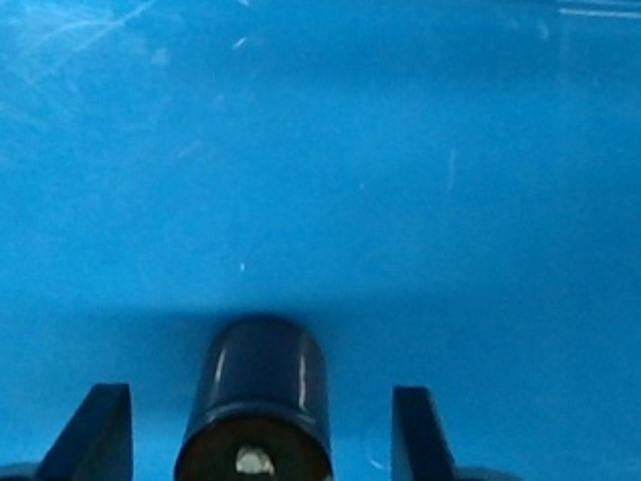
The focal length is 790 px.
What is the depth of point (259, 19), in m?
0.173
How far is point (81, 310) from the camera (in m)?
0.188
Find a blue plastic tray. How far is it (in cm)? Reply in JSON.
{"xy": [581, 154], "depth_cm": 18.1}
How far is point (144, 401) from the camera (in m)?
0.194
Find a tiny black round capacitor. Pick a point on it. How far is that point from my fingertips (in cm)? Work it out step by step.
Where the fingertips would meet: at (258, 454), depth ≈ 16.4 cm
Tiny black round capacitor: at (253, 467), depth ≈ 14.2 cm
Forward = object depth - fingertip depth = 14.2 - 16.4 = -2.2 cm
Right of the fingertips ≈ 0.1 cm
Down from the fingertips ≈ -0.6 cm
Total distance = √(forward² + right² + down²) = √((-2.2)² + 0.1² + (-0.6)²) = 2.3 cm
